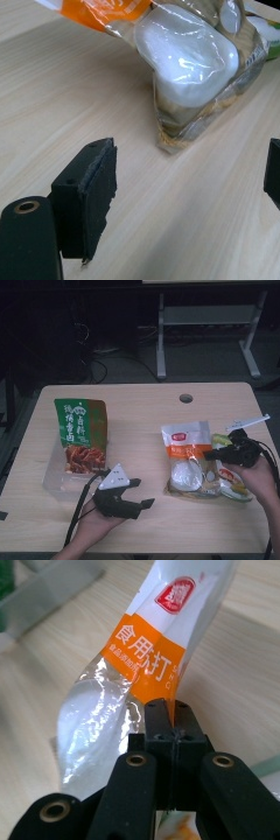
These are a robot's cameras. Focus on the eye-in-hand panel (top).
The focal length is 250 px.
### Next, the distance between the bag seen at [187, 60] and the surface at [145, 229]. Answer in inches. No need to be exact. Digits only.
5

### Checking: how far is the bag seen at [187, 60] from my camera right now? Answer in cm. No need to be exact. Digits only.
18

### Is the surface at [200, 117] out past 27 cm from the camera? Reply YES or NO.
NO.

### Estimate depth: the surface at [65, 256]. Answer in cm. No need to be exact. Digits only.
8

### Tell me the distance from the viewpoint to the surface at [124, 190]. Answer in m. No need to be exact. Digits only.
0.17

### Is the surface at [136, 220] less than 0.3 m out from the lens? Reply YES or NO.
YES.

